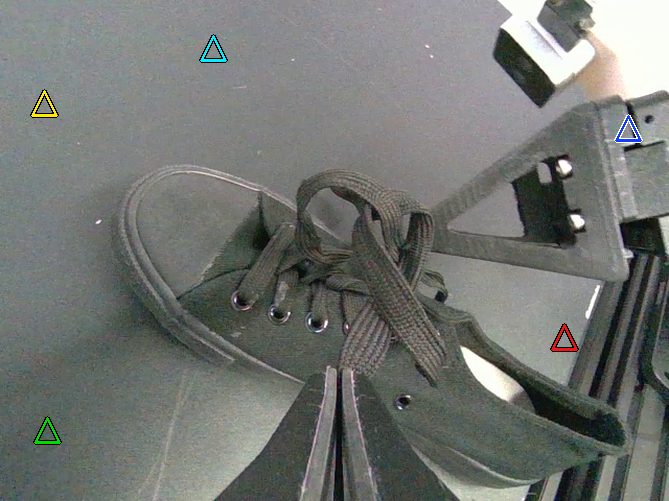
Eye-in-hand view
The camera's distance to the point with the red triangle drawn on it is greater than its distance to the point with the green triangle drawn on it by 141 mm.
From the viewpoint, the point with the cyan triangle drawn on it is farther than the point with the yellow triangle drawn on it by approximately 69 mm.
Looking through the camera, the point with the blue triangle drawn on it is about 147 mm away.
